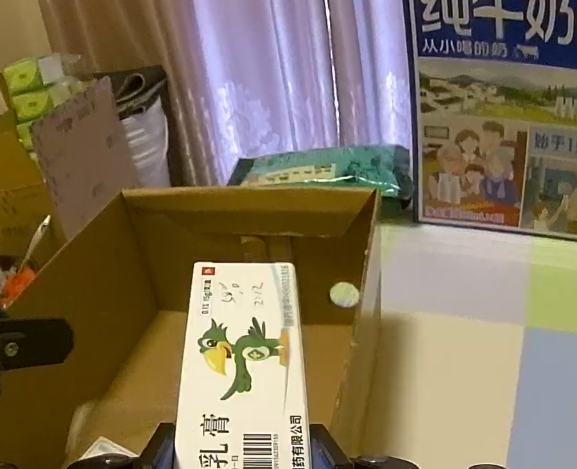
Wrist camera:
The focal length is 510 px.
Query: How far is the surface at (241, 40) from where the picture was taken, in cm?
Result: ~149.6 cm.
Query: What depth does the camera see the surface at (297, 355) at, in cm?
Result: ~15.0 cm.
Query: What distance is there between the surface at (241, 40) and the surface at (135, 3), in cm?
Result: ~37.5 cm.
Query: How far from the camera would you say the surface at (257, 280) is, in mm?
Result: ~176 mm.
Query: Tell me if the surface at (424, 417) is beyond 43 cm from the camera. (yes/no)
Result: No.
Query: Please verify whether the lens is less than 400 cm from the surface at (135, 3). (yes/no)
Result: Yes.
